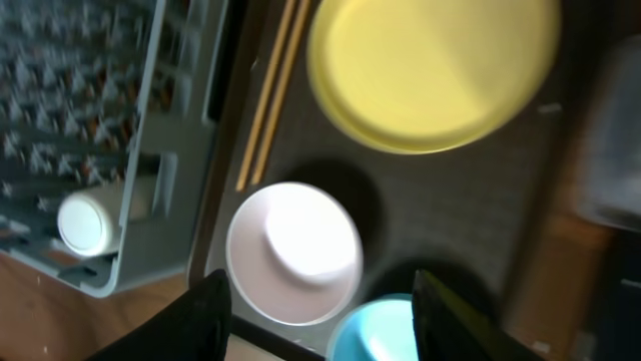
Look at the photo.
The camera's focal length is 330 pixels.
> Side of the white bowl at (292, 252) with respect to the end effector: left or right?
left
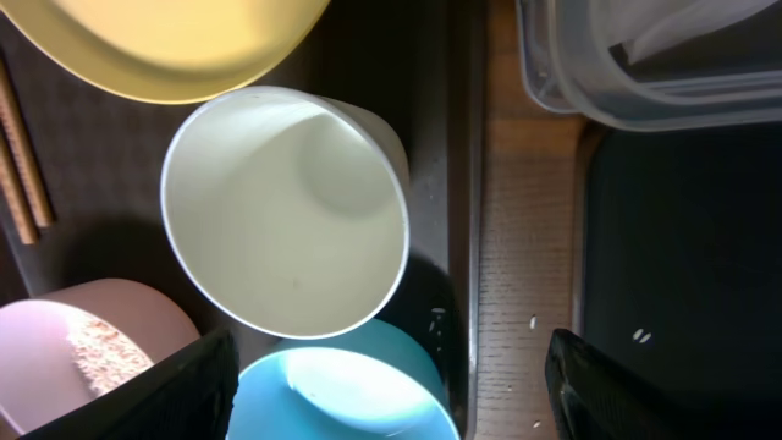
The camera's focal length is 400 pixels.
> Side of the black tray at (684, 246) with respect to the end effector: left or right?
right
